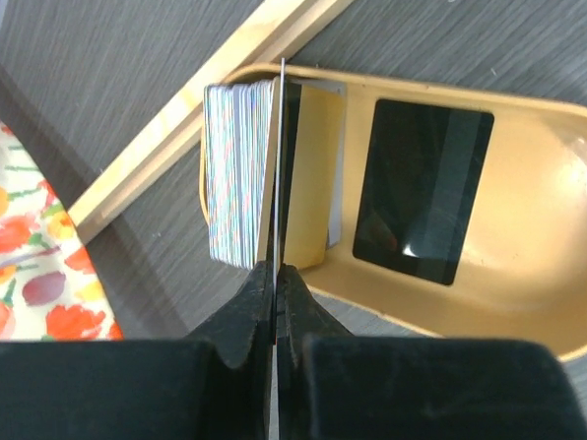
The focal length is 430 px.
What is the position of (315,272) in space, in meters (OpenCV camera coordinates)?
(0.012, 0.027, 0.225)

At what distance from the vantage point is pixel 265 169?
0.568 ft

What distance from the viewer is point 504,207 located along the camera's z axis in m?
0.19

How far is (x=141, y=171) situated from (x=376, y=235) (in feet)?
0.47

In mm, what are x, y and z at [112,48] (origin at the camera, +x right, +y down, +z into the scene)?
(-127, -120, 292)

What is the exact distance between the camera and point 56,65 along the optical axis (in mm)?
328

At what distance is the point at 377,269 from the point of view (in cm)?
22.9

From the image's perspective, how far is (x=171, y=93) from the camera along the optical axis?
10.90 inches

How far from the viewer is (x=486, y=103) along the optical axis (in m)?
0.16

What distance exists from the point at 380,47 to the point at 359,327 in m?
0.15

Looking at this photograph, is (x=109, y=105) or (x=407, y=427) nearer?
(x=407, y=427)

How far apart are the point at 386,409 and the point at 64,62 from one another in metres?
0.37

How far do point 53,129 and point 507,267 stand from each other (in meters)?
0.35

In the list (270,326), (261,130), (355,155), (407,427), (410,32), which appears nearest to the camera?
(407,427)

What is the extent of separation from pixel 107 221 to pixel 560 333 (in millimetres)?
299

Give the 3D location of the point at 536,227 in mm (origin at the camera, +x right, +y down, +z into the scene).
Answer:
(106, 3, 188)

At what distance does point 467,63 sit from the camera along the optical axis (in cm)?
18.8

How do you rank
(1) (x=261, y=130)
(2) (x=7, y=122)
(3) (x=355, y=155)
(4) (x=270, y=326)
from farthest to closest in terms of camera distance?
(2) (x=7, y=122)
(3) (x=355, y=155)
(1) (x=261, y=130)
(4) (x=270, y=326)

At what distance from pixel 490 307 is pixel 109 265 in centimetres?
29.8

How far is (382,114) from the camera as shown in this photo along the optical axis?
20.6cm

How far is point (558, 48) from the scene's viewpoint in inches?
6.73

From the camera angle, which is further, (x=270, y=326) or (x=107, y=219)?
(x=107, y=219)
